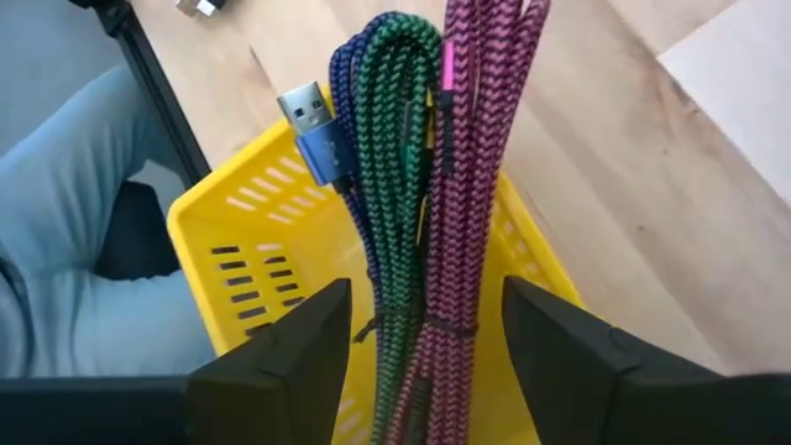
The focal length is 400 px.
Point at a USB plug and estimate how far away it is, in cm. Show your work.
Position in the image: (323, 144)
Edges: (295, 89), (339, 177)
Span in pixels = √((339 - 295)² + (177 - 89)²) = 98 px
Physical span ≈ 3.0 cm
Depth = focal length × physical span / span in pixels = 400 × 3.0 / 98 = 12.2 cm
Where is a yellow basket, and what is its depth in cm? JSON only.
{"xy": [262, 228], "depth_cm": 18.0}
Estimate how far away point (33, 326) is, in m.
0.54
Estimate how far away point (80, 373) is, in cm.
53.8
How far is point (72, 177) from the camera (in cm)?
63.4
